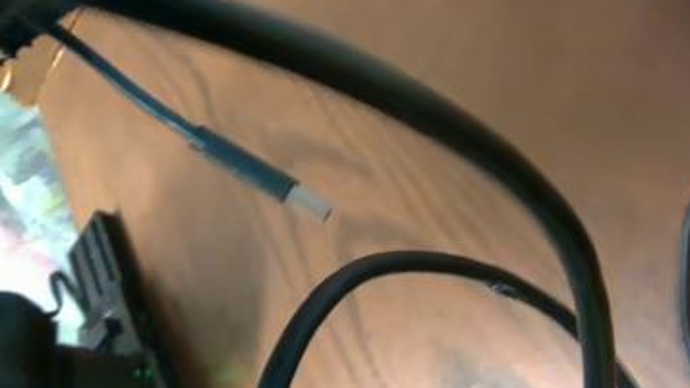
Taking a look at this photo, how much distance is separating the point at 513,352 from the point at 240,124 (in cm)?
28.2

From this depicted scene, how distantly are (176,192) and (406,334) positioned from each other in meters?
0.267

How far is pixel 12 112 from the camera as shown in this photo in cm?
84.3

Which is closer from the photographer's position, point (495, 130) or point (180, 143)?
point (495, 130)

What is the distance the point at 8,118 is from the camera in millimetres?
843

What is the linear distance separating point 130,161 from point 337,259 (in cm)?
30.4

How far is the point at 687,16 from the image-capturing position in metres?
0.302

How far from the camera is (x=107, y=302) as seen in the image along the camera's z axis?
49.1 centimetres

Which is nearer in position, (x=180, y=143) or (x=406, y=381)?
(x=406, y=381)

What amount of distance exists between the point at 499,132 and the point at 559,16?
6.4 cm

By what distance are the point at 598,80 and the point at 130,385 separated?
32.8 cm

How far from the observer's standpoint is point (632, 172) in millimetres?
293

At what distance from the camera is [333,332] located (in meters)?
0.366

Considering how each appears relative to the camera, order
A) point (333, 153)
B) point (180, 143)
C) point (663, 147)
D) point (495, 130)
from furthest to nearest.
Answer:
point (180, 143)
point (333, 153)
point (495, 130)
point (663, 147)

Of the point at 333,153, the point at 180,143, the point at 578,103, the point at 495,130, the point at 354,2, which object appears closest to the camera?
the point at 578,103

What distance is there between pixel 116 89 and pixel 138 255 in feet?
0.723

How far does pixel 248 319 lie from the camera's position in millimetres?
415

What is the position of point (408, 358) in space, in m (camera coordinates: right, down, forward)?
(0.032, 0.085, 0.329)

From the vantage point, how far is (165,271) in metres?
0.495

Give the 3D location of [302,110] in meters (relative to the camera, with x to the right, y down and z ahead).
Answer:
(-0.032, -0.058, 0.447)

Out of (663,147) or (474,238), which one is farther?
(474,238)

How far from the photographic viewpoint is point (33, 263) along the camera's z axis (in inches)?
38.46

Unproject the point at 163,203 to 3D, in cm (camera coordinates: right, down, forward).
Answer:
(-15.8, 0.8, 53.0)
